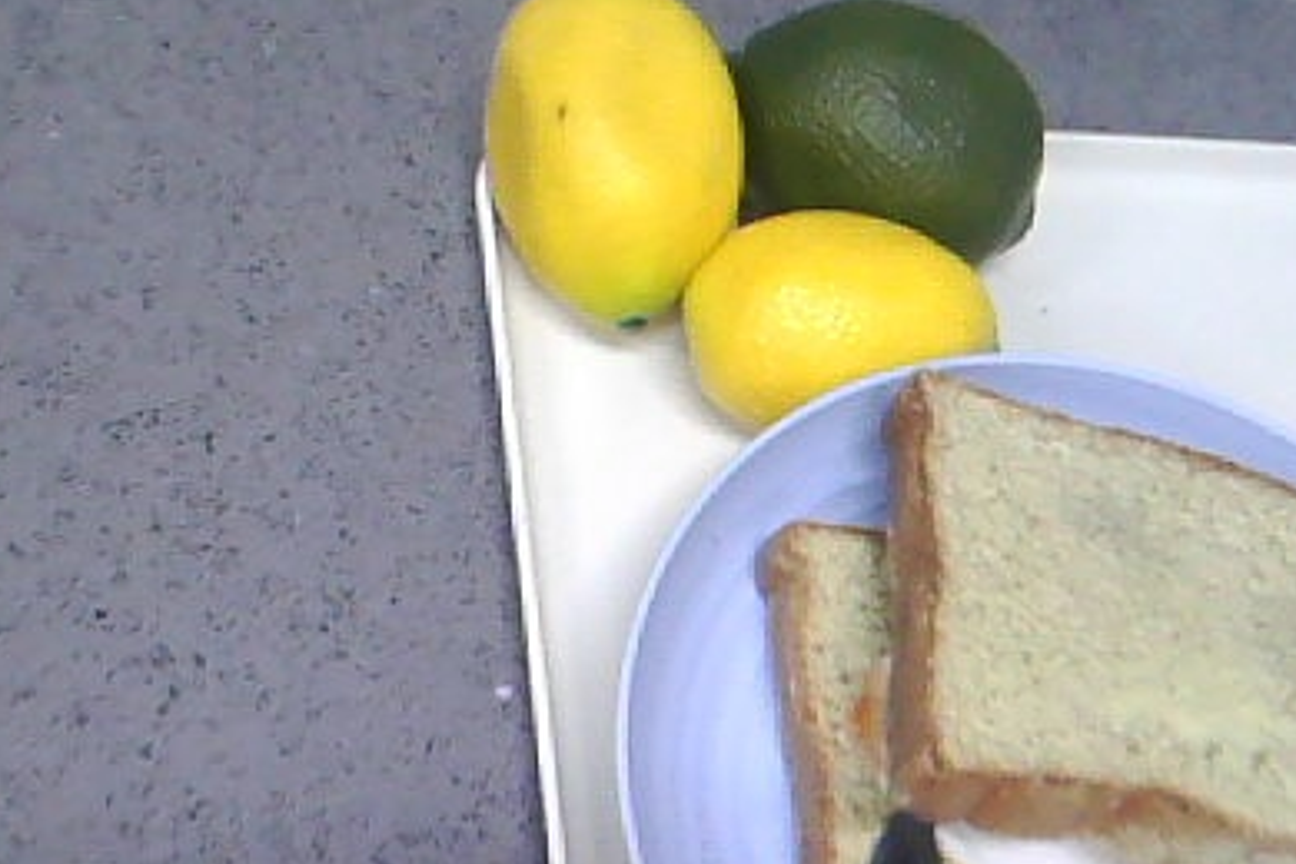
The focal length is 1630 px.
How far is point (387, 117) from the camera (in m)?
0.448
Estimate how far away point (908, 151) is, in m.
0.394
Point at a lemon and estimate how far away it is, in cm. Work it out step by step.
Pixel: (616, 137)
Edges: (486, 147), (739, 147)
Apparent size = 739 - 486 = 253 px
True size ≈ 6.3 cm
Distance from the camera = focal length · true size / apparent size = 1630 · 6.3 / 253 = 40.6 cm
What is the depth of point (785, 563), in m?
0.360
